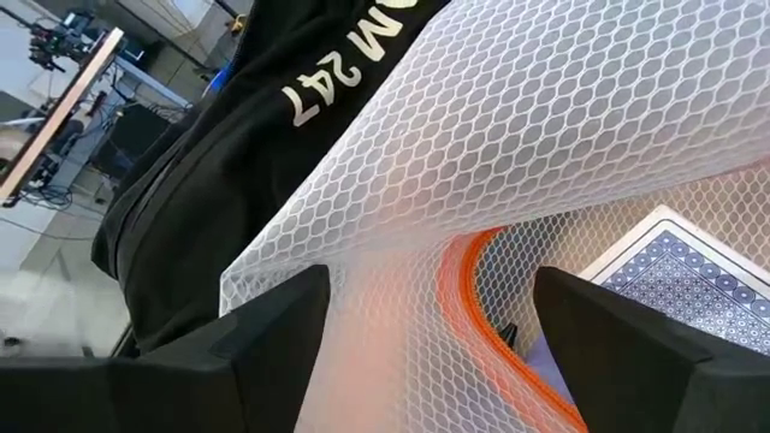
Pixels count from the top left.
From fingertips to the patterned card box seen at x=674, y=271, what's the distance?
It measures 12.2 centimetres.
